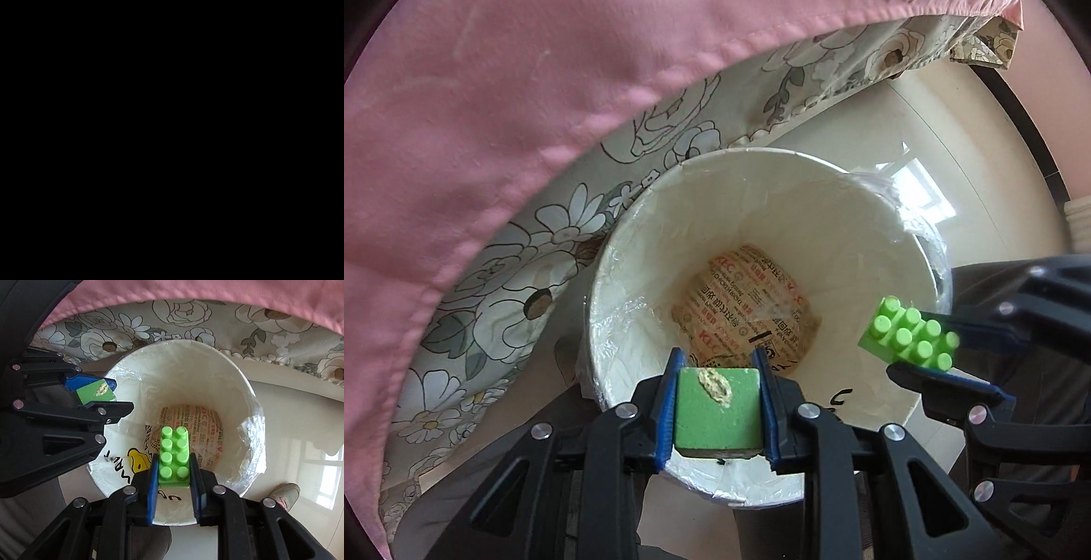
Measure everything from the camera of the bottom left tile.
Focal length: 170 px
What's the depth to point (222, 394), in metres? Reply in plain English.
The range from the camera to point (222, 394) is 0.271 metres.
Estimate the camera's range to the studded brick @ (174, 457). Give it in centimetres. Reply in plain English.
In camera coordinates, the studded brick @ (174, 457) has a depth of 11.2 centimetres.
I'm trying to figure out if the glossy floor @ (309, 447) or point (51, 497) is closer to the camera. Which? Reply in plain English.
Looking at the glossy floor @ (309, 447) and point (51, 497), the camera sits closer to point (51, 497).
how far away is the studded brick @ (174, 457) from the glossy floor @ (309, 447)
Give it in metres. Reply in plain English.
As the crow flies, the glossy floor @ (309, 447) to the studded brick @ (174, 457) is 0.526 metres.
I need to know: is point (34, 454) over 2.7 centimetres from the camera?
yep
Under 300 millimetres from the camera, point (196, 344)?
yep
